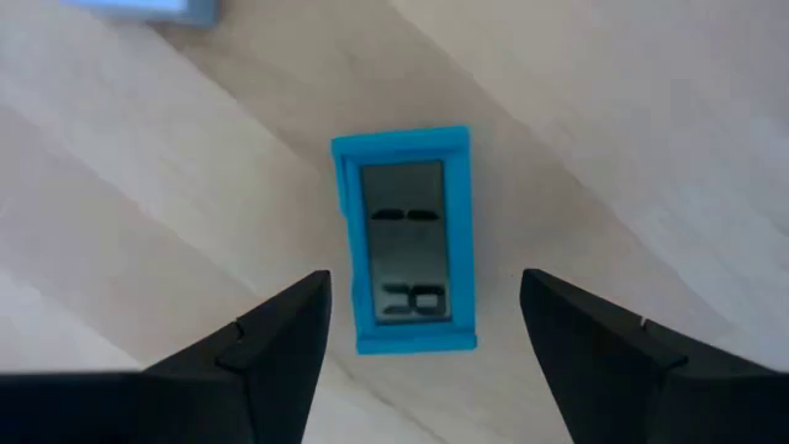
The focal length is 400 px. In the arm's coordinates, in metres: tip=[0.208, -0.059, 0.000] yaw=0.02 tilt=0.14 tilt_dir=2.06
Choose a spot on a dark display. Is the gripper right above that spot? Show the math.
Dark display: at (404, 234)
Going straight down, the gripper lands at: (431, 284)
Offset right in the picture ≈ -0.008 m
Offset up in the picture ≈ 0.014 m
Picture right, in the arm's axes = (cos(yaw), sin(yaw)) = (cos(0.02), sin(0.02)) = (1.000, 0.020)
Picture up, in the arm's axes = (-sin(yaw), cos(yaw)) = (-0.020, 1.000)
Move = offset right * picture right + offset up * picture up = -0.008 * (1.000, 0.020) + 0.014 * (-0.020, 1.000) = (-0.008, 0.014) m
Goal = tip + move = (0.208, -0.059) + (-0.008, 0.014) = (0.200, -0.045) m
Length of the move = sqrt((-0.008)^2 + 0.014^2) = 0.016 m
Lined up (within 0.02 m)? 0.016 < 0.02, so yes
